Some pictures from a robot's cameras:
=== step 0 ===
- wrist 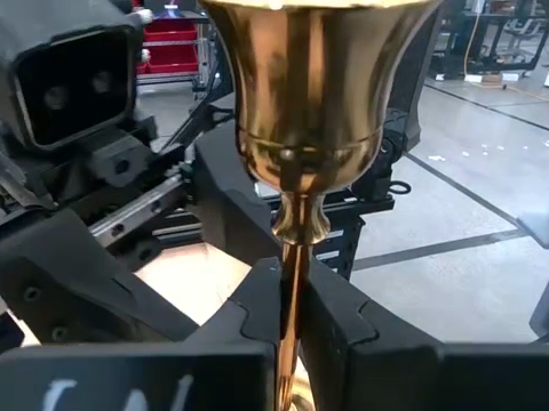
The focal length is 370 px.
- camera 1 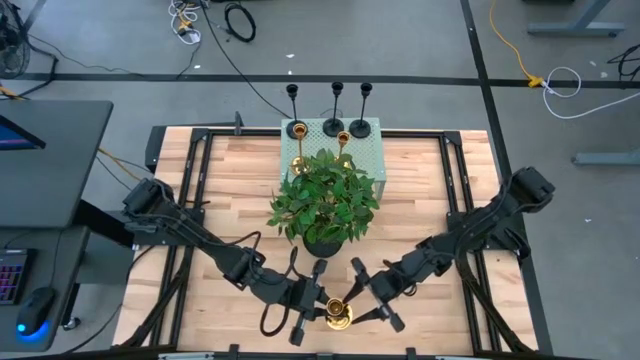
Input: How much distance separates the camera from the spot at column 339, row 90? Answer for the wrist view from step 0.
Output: 6.9cm
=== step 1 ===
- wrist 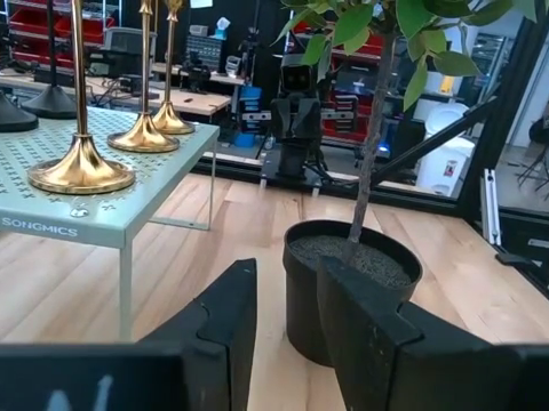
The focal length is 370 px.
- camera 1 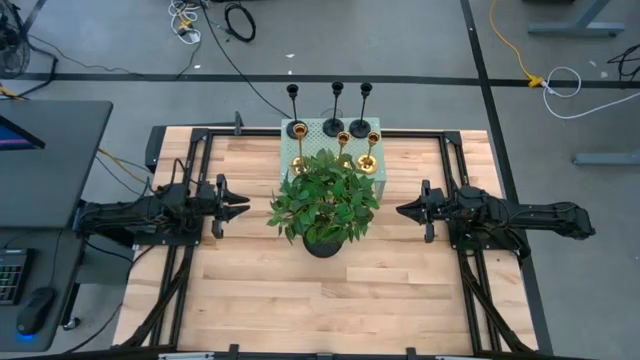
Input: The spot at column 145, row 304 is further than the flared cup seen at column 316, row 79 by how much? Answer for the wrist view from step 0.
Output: 4.6cm
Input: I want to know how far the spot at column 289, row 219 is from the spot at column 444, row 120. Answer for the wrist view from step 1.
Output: 361.3cm
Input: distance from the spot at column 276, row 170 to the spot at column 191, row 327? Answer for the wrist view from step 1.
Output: 71.5cm
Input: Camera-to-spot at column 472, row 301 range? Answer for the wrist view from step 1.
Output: 47.3cm
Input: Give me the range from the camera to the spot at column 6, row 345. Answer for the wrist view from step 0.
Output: 13.7cm
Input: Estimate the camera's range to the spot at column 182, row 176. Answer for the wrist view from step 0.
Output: 16.5cm
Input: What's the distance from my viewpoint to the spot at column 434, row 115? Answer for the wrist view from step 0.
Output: 382.7cm
